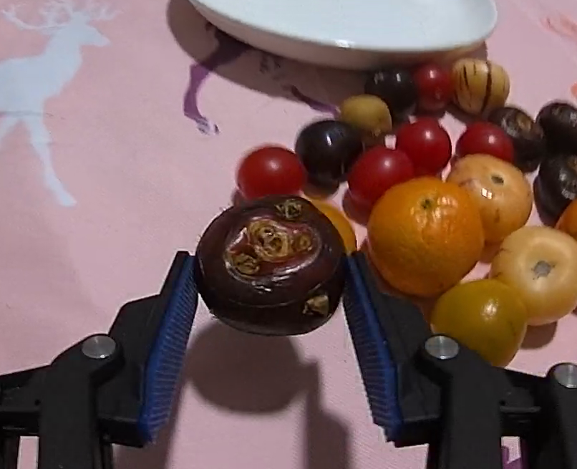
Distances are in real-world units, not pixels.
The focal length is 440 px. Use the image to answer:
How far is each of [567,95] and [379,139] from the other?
191 mm

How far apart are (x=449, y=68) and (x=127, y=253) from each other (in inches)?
8.27

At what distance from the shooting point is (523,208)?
17.9 centimetres

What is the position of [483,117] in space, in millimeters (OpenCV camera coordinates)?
(124, -69, 252)

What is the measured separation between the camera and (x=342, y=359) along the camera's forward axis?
0.162 meters

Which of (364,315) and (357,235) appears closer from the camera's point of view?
(364,315)

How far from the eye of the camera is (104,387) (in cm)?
7.3

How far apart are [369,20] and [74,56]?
0.220 metres

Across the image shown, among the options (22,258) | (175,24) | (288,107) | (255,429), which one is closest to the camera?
(255,429)

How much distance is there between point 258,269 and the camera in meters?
0.112

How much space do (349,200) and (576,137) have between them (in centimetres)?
14.3

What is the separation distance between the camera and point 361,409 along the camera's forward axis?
15.0 centimetres

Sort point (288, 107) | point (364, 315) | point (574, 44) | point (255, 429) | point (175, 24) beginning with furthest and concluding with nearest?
1. point (574, 44)
2. point (175, 24)
3. point (288, 107)
4. point (255, 429)
5. point (364, 315)

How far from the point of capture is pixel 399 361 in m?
0.082

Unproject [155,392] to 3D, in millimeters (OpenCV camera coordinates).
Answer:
(-24, 30, 76)

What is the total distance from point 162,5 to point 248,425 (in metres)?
0.308

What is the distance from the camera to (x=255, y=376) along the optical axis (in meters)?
0.156

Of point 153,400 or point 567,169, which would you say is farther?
point 567,169

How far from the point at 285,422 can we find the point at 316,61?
193 millimetres

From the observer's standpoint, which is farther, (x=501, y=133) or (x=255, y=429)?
(x=501, y=133)

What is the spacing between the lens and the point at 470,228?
0.521 feet

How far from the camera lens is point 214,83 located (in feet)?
0.830

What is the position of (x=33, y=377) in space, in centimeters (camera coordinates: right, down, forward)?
(-5.1, 3.2, 7.6)
